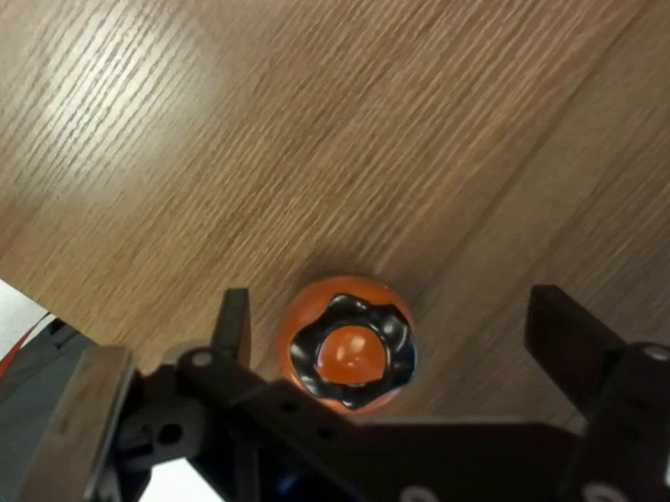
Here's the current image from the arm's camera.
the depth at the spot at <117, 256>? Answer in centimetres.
23.0 cm
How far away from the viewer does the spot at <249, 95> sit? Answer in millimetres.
220 mm
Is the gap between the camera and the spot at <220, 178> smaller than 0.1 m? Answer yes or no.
no
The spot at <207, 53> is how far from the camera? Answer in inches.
8.4 in
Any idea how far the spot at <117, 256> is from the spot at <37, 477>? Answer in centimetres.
16.5 cm
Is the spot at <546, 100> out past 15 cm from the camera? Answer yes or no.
yes
